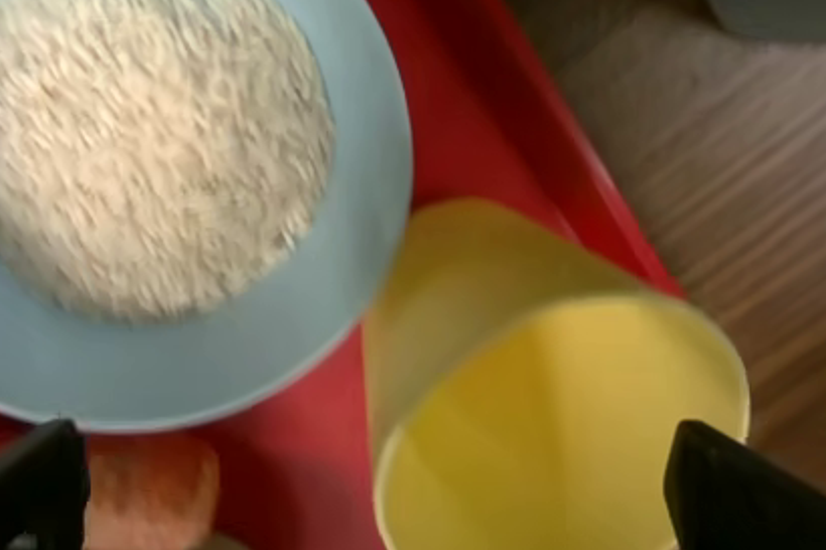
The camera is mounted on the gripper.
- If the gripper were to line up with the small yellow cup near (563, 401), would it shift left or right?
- Right, that's it.
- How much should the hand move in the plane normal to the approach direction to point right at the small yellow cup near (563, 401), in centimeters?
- It's 5.1 cm to the right and 5.1 cm down.
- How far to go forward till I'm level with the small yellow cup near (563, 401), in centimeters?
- 6.9 cm ahead.
